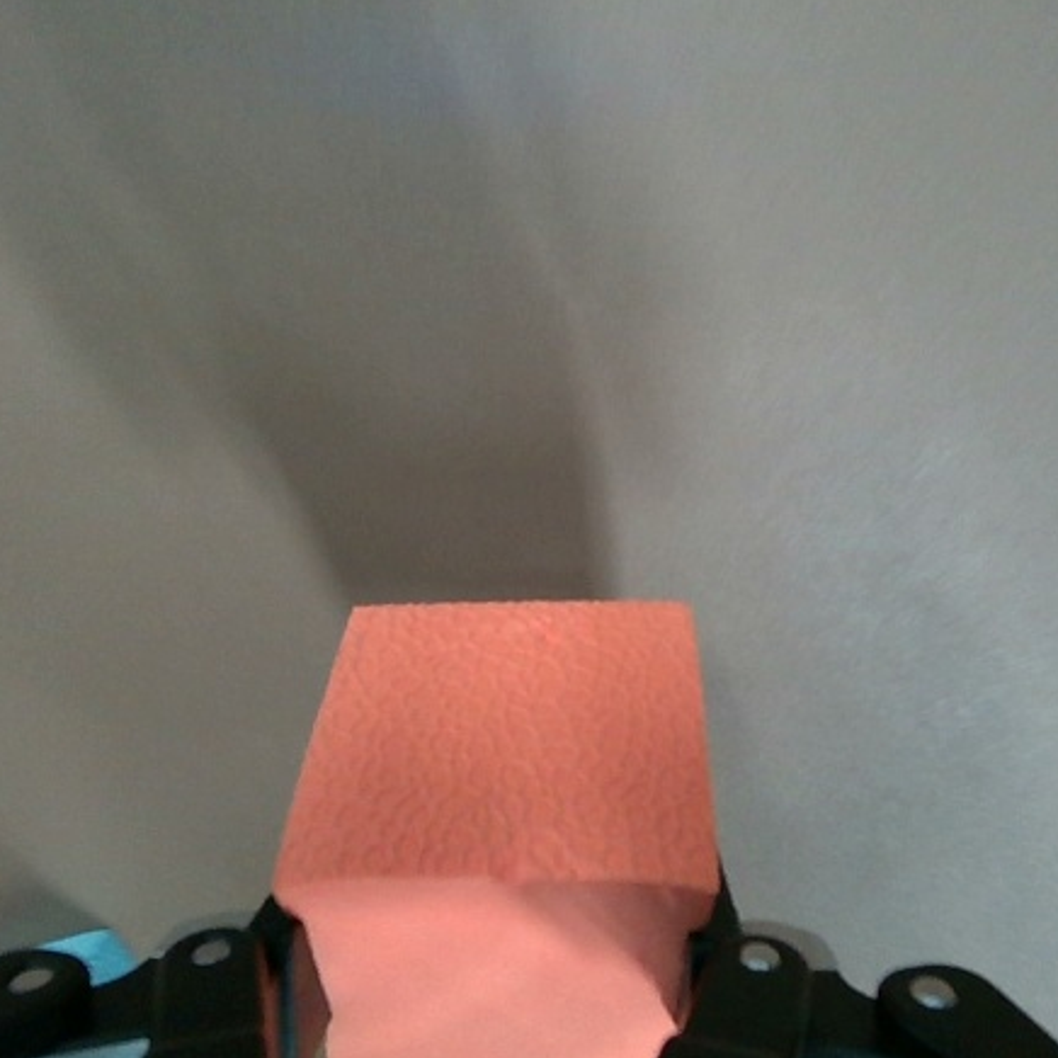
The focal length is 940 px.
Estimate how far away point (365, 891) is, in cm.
11.9
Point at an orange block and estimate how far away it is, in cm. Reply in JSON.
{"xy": [498, 872], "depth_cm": 11.8}
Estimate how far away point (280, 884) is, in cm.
12.1
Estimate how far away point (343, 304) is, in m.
0.211
